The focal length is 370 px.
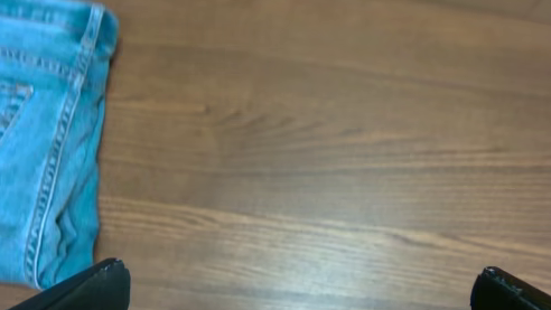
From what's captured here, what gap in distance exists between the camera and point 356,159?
412 millimetres

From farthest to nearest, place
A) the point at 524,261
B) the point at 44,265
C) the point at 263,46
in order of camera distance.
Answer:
the point at 263,46 > the point at 524,261 > the point at 44,265

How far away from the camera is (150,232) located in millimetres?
360

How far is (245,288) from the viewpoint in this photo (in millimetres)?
343

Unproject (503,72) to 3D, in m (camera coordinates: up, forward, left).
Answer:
(0.119, 0.493, -0.327)

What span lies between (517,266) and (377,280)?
0.158 m

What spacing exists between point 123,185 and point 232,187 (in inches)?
4.25

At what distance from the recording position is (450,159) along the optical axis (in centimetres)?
42.2

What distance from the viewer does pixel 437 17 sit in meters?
0.532

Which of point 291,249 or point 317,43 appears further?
point 317,43

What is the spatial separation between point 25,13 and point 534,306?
480 millimetres

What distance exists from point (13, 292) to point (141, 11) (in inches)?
13.70

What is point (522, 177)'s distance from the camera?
0.418 metres

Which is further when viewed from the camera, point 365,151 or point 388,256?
point 365,151

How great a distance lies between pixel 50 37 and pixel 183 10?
0.548 feet

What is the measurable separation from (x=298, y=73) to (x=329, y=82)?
0.041 meters

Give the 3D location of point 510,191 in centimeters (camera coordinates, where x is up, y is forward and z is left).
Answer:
(-4.4, 40.8, -27.8)

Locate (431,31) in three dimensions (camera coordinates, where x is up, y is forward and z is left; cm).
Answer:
(18.2, 51.7, -23.1)

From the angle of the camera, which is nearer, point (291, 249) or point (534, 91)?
point (291, 249)

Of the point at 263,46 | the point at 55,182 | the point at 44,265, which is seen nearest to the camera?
the point at 44,265

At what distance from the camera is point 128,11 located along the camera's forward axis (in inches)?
19.10

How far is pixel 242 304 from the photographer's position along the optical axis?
336mm

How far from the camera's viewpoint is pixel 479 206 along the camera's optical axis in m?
0.397
